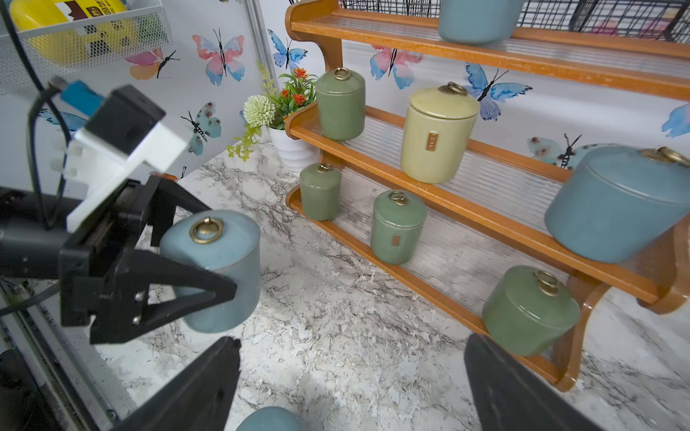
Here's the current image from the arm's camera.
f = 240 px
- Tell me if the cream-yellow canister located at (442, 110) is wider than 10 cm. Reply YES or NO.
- NO
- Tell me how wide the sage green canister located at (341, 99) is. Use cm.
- Approx. 7.2 cm
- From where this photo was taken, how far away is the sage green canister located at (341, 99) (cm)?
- Approx. 34.0 cm
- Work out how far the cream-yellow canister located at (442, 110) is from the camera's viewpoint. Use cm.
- Approx. 25.8 cm
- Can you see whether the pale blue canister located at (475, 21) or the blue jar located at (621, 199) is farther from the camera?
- The pale blue canister
